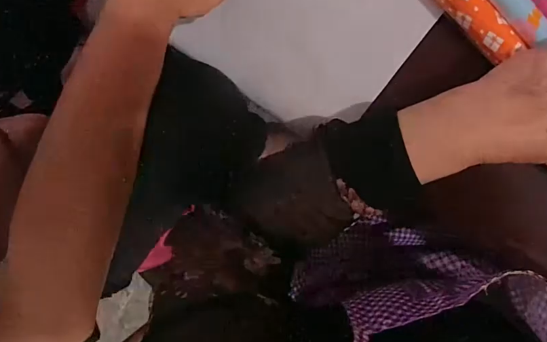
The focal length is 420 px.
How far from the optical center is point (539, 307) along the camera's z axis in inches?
10.51

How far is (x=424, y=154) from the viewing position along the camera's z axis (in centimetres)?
27.0

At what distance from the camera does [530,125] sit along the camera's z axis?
246 mm

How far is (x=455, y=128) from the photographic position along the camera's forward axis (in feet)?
0.865

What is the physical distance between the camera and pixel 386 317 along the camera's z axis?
10.53 inches
